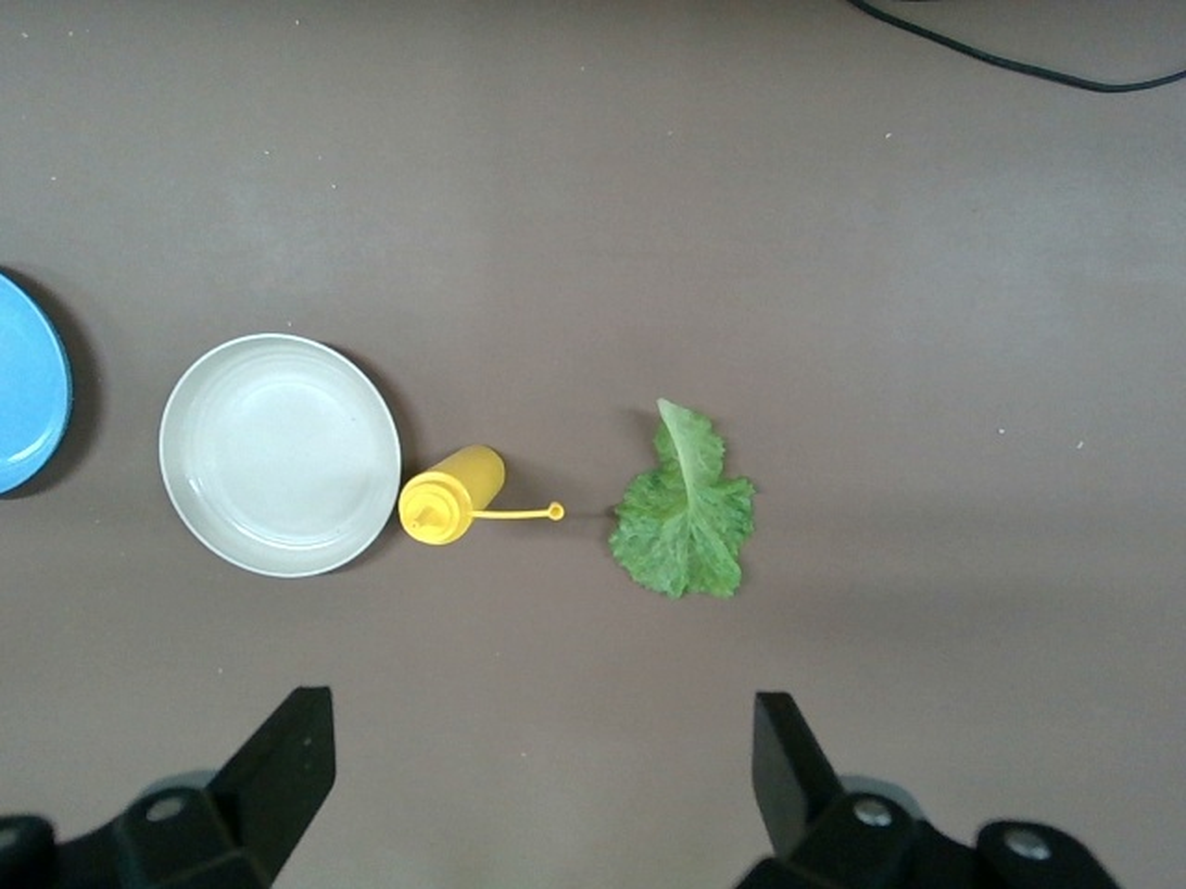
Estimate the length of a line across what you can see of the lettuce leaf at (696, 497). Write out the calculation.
Real size ≈ 13.7 cm
Endpoints: (659, 591), (720, 438)
Size in the image = √((720 - 659)² + (591 - 438)²) = 165 px
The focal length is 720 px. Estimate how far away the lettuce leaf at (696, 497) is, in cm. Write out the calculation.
Depth = focal length × real size / size in the image = 720 × 13.7 / 165 = 59.8 cm
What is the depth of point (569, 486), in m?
0.595
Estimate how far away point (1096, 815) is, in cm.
62.4
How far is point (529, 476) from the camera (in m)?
0.595
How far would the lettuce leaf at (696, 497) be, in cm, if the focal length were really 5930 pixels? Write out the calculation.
Depth = focal length × real size / size in the image = 5930 × 13.7 / 165 = 492.4 cm
